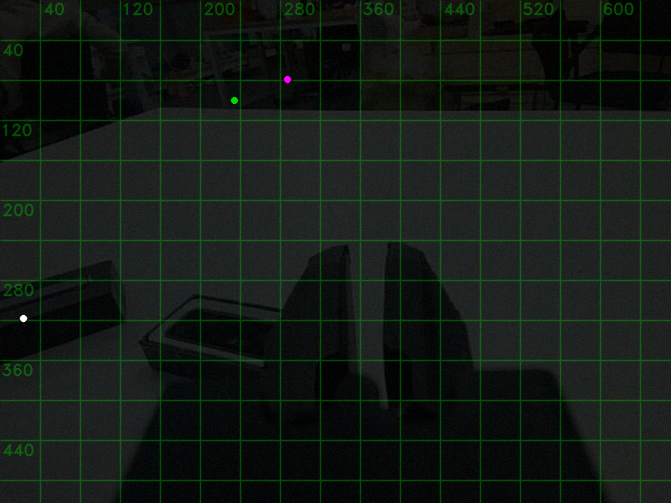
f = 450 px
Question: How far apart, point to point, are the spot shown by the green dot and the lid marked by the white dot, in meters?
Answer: 4.01

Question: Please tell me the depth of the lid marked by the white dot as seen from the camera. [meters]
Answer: 0.29

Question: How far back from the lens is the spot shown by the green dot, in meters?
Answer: 4.01

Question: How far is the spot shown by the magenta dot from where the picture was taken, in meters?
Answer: 4.16

